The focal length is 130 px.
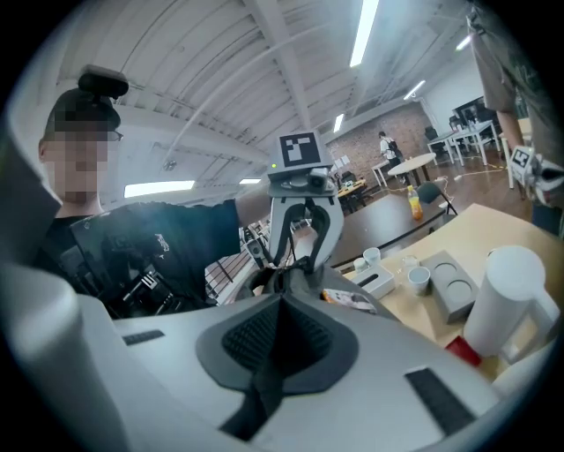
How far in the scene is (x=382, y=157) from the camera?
3.776m

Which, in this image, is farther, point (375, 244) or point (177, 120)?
point (177, 120)

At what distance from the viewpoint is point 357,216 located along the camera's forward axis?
1323mm

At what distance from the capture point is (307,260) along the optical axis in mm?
164

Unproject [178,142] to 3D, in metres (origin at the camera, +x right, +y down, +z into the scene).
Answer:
(-1.449, -1.156, 1.424)

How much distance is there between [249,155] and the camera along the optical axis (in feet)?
10.567

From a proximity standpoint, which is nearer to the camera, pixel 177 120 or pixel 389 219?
pixel 389 219

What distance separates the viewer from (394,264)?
0.513 meters

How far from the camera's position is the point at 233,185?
15.329ft

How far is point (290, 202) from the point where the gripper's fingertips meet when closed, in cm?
11.7

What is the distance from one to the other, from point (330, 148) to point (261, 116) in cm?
299.6

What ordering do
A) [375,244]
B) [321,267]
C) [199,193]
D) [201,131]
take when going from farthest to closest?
1. [199,193]
2. [201,131]
3. [375,244]
4. [321,267]

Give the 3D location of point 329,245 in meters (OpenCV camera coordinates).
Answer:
(0.062, 0.028, 0.162)

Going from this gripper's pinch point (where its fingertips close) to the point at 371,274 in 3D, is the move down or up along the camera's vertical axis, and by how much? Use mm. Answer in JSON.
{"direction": "down", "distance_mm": 171}

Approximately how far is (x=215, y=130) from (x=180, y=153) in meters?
0.799

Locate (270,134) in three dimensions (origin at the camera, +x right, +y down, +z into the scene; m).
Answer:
(-0.295, -2.505, 3.294)

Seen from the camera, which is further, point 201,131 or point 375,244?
point 201,131

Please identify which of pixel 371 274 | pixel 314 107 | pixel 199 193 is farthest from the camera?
pixel 199 193

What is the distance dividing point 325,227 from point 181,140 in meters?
2.270

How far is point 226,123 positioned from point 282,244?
9.520ft

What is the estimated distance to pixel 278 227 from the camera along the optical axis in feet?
0.578

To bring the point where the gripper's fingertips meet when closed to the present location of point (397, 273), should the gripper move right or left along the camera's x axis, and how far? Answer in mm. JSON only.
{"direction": "right", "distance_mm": 533}

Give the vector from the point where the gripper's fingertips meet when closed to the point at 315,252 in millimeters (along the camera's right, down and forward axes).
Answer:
(52, -17, 57)

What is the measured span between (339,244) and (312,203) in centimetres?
97.7

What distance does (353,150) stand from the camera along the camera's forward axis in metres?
4.087

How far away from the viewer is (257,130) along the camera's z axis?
110.90 inches

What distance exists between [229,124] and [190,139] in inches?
38.20
